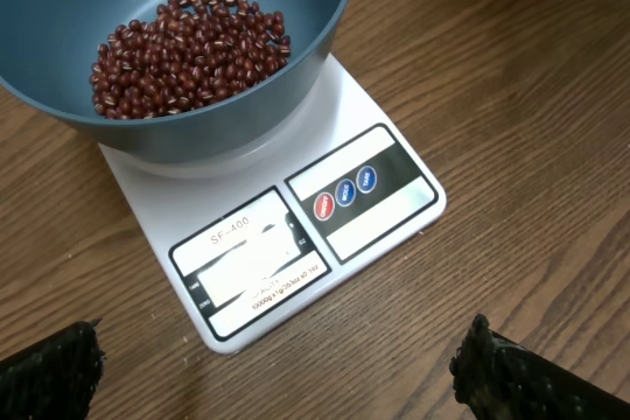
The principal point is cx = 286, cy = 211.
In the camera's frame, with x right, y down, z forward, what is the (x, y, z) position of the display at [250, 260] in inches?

(-0.7, 1.0, 7.8)

